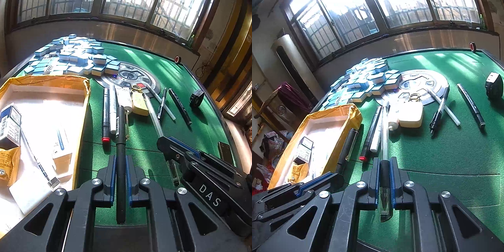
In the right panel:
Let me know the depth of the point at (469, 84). 24.9 centimeters.
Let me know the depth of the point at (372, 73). 45.3 centimeters.
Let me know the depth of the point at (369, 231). 12.5 centimeters.
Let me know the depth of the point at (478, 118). 16.2 centimeters.
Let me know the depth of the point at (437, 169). 15.6 centimeters.
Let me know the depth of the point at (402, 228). 11.5 centimeters.
